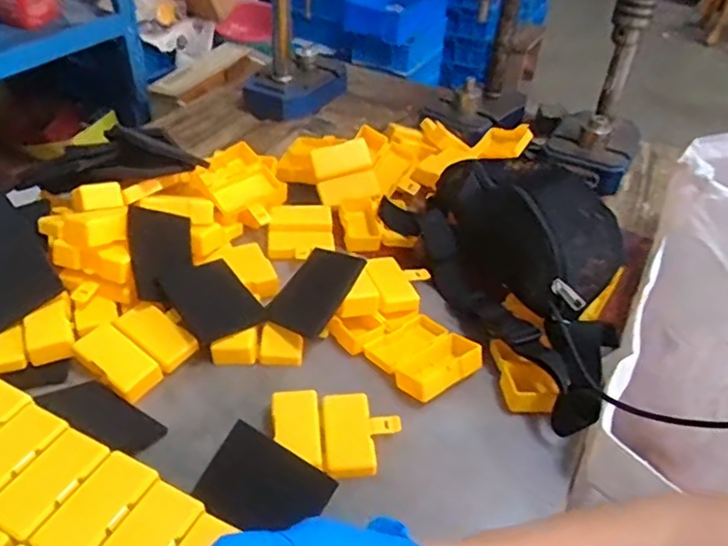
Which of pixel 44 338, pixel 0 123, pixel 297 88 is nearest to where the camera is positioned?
pixel 44 338

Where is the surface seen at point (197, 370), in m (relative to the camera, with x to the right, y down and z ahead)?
(-0.165, 0.097, 0.605)

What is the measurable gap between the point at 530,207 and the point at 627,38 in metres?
0.342

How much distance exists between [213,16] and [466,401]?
152.8 centimetres

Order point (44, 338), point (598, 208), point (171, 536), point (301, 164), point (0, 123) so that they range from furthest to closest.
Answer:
1. point (0, 123)
2. point (301, 164)
3. point (598, 208)
4. point (44, 338)
5. point (171, 536)

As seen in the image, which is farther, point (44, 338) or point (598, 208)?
point (598, 208)

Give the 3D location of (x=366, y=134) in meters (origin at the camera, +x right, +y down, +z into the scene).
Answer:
(0.003, -0.190, 0.861)

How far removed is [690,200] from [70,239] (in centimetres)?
67.9

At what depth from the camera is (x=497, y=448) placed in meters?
0.546

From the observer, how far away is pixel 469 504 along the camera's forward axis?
514mm

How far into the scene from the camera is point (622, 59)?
0.869m

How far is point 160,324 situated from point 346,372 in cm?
19.1

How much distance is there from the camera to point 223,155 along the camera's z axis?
78.3 centimetres

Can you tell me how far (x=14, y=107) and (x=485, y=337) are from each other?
1.787 m

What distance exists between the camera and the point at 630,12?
77.9 cm

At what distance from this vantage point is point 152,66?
1615 mm

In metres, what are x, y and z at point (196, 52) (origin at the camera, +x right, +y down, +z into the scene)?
(-0.471, -0.617, 1.749)

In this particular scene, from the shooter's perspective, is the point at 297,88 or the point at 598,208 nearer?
the point at 598,208

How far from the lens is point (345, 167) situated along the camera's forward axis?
83.0 cm

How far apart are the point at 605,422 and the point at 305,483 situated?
247 mm

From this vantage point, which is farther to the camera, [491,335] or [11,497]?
[491,335]

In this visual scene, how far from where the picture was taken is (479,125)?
39.45 inches

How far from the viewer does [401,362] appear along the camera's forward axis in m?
0.606
